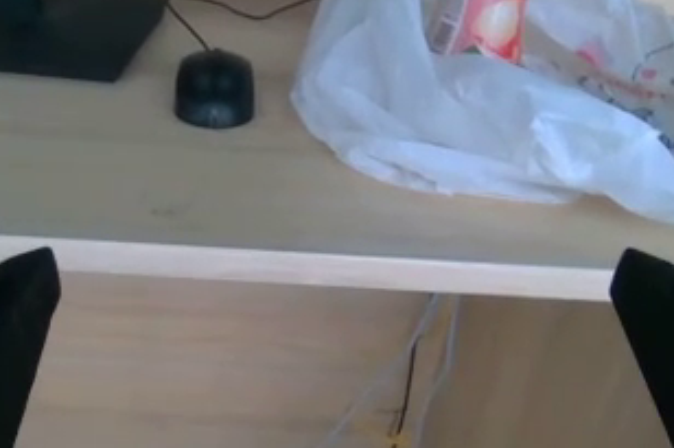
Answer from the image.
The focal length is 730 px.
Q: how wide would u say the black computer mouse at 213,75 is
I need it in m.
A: roughly 0.049 meters
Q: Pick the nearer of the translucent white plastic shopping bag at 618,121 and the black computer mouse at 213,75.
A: the translucent white plastic shopping bag
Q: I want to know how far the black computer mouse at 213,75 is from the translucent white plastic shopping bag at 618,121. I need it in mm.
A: roughly 244 millimeters
